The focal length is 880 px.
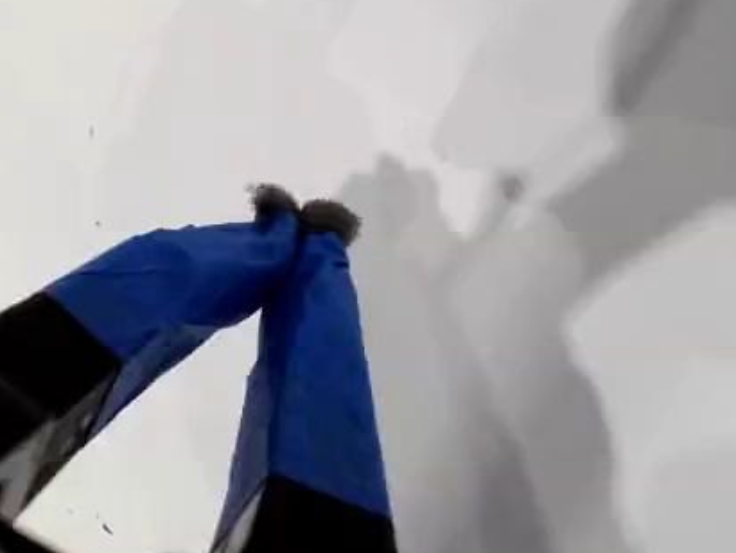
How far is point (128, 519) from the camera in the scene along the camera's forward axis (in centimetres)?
20.8

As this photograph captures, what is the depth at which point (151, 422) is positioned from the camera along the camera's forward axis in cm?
20.5

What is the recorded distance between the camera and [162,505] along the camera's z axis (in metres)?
0.20

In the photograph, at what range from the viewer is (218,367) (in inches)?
7.72
